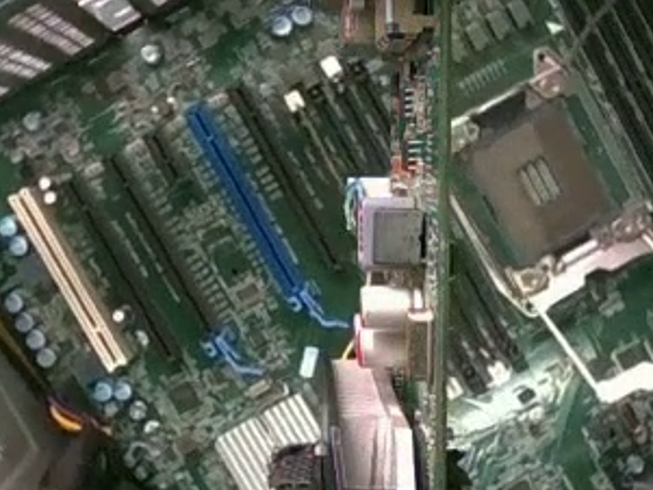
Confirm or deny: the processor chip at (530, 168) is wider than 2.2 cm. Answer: Yes.
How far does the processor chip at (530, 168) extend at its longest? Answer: About 6.8 cm.
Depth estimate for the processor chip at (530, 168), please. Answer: About 37.4 cm.
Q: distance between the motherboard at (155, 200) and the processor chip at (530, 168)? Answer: About 16.4 cm.
